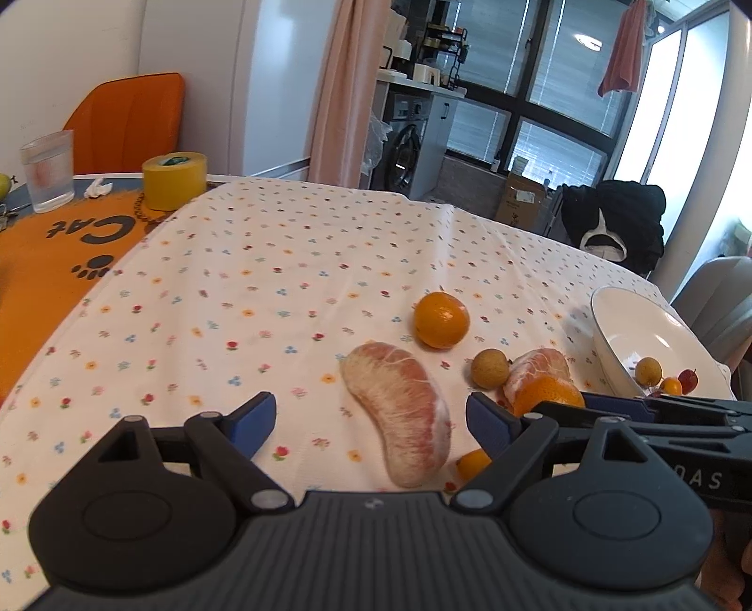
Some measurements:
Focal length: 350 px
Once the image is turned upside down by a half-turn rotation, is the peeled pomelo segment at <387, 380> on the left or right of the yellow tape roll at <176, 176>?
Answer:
left
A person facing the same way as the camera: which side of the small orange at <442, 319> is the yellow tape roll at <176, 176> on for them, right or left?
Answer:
left
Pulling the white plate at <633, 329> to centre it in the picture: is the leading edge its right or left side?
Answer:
left
